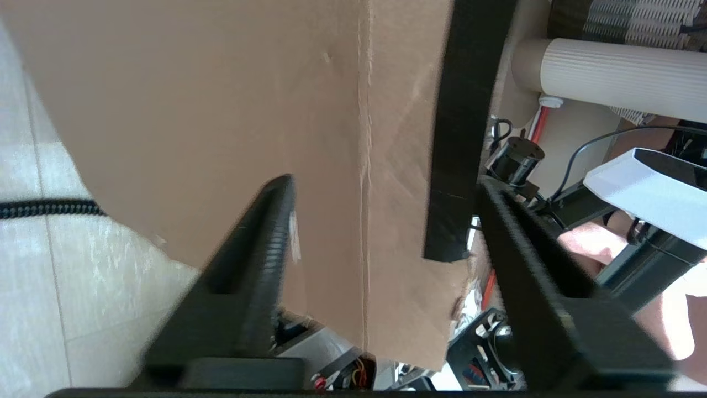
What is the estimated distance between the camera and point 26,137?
0.435 m

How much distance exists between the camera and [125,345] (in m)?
0.616

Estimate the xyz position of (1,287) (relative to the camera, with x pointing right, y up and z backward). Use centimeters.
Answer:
(-46.6, -10.9, -47.1)

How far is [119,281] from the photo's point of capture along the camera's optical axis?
0.570 meters

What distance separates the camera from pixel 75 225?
502mm

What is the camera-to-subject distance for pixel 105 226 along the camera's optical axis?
0.527 metres

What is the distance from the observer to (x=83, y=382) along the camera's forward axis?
1.916 ft

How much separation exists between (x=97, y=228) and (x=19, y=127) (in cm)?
16.0

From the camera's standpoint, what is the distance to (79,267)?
20.66 inches

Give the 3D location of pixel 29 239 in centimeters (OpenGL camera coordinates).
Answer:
(-43.1, -4.5, -47.1)

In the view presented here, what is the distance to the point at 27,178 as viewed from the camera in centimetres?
45.0

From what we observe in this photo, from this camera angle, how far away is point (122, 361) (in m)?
0.622

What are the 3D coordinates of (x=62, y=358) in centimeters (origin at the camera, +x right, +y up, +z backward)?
(-45.4, -23.8, -55.2)

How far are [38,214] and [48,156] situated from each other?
0.260 feet
